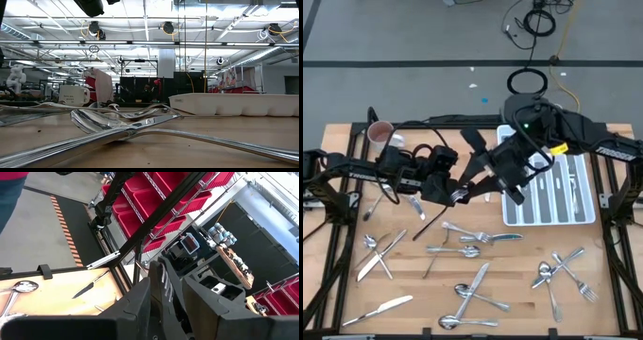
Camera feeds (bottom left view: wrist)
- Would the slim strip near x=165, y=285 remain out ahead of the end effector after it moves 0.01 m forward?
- Yep.
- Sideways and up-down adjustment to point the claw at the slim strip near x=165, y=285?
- 0.003 m to the right; 0.014 m down.
